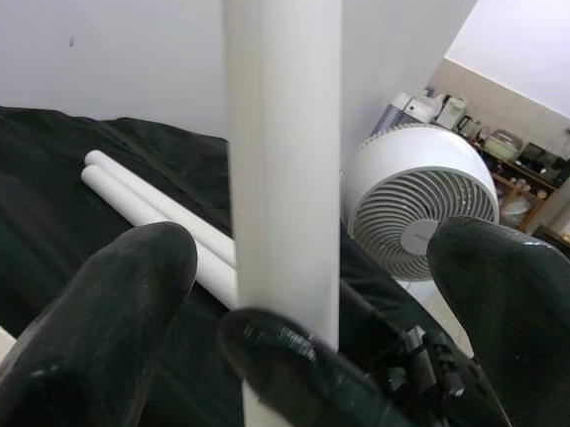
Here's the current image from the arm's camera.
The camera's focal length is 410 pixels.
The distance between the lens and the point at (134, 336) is 0.065 m.
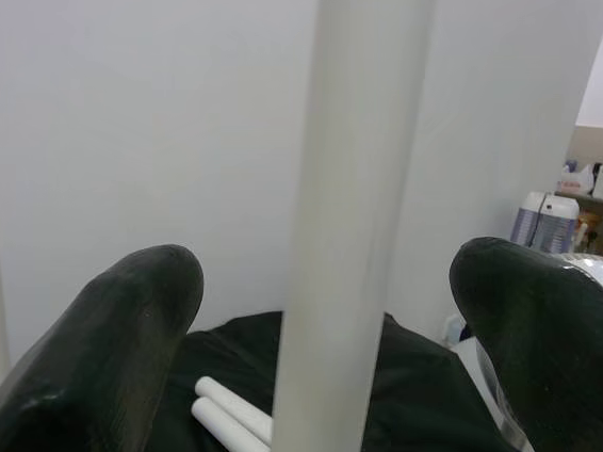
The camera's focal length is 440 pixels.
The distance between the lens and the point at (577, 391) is 0.063 m.
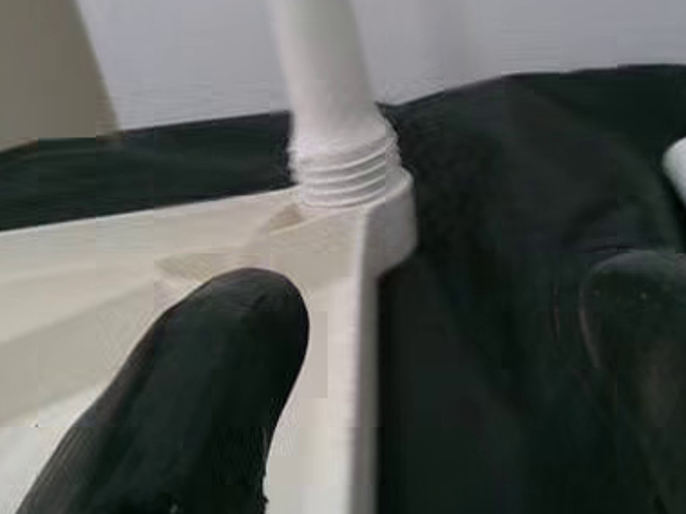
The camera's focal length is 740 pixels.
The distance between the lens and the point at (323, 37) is 0.330 m.
